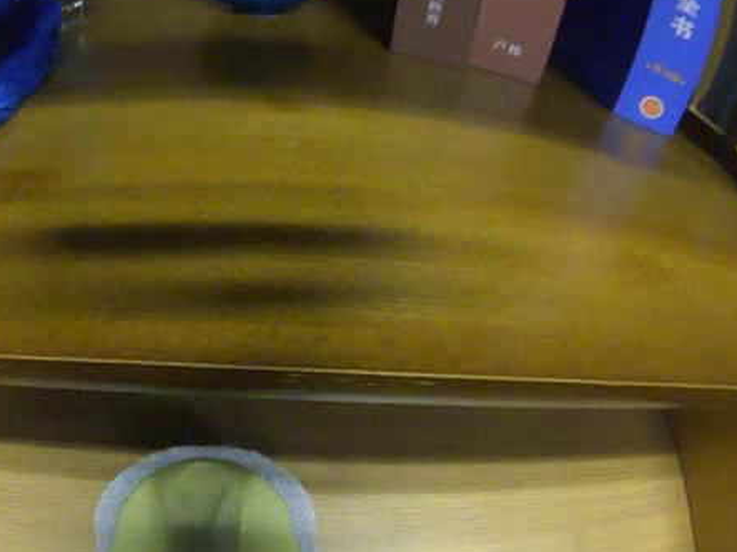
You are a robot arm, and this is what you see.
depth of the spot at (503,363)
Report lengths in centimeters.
Approx. 10.9 centimeters.
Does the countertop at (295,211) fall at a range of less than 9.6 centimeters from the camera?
No.
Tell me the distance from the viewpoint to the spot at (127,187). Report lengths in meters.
Approx. 0.129 meters.
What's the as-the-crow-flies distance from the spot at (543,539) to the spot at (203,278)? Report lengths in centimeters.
Approx. 17.7 centimeters.
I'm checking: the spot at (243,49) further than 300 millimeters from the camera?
No.
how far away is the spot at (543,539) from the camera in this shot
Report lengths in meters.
Approx. 0.188 meters.
